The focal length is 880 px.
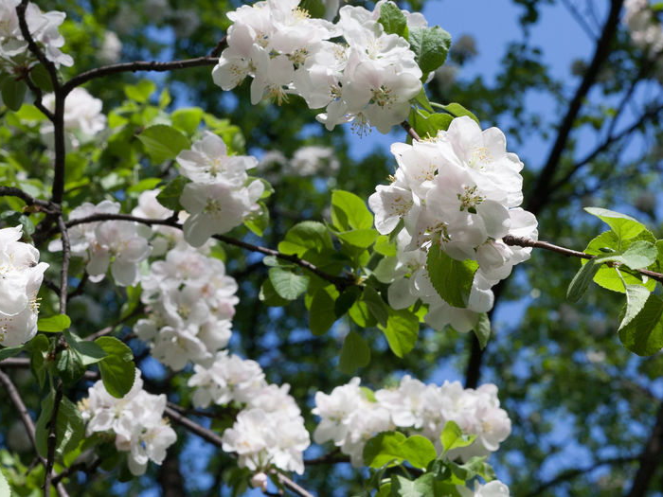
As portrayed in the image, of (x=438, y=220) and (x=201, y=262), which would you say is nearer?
(x=438, y=220)

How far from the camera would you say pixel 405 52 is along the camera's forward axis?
69.9 inches

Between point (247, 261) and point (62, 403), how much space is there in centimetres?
495

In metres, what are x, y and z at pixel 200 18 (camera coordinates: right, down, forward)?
(-1.22, -2.15, 8.26)

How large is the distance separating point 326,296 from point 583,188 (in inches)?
243

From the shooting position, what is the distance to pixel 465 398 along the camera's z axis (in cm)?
266

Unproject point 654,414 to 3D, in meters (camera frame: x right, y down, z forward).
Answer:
(3.18, 1.63, 8.48)

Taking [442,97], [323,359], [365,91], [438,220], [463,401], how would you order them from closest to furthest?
1. [438,220]
2. [365,91]
3. [463,401]
4. [442,97]
5. [323,359]

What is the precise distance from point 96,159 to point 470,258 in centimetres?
232

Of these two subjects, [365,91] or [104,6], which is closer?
[365,91]

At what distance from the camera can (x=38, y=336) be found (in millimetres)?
1751

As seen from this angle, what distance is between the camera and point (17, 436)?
7.15 metres

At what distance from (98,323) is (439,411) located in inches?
171

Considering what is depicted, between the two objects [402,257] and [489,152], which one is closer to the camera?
[489,152]

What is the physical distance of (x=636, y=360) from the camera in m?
9.11

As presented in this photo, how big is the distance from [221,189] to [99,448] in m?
0.92

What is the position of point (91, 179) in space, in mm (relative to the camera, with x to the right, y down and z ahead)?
(-861, -248, 3197)

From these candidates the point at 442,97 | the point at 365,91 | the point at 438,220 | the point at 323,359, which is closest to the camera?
the point at 438,220

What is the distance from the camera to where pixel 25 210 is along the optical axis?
2.11 m

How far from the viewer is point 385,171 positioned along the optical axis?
801cm

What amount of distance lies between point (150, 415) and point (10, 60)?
106cm

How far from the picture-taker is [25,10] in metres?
2.15

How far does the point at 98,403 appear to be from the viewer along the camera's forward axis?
2.58 m
